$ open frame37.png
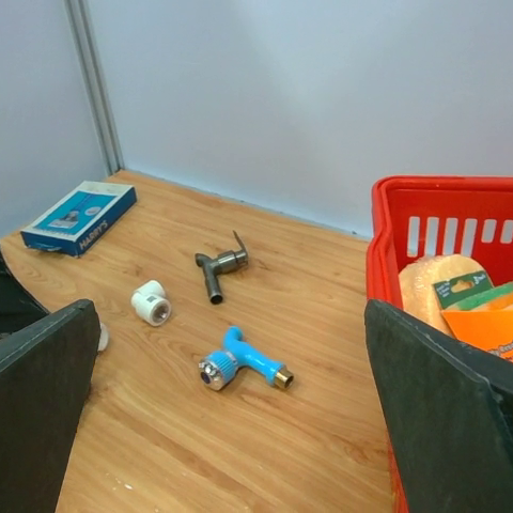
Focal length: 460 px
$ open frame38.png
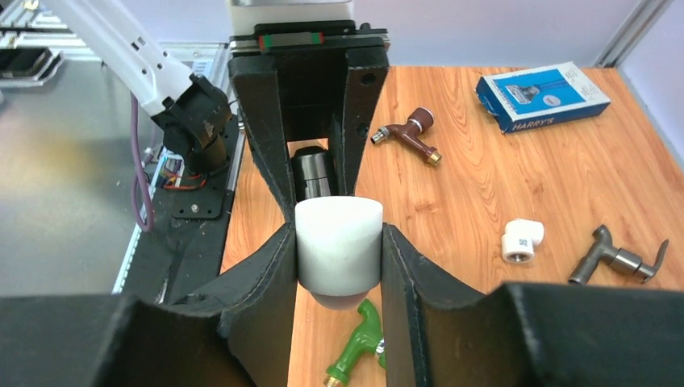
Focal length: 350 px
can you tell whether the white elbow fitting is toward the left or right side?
right
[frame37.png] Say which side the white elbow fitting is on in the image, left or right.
left
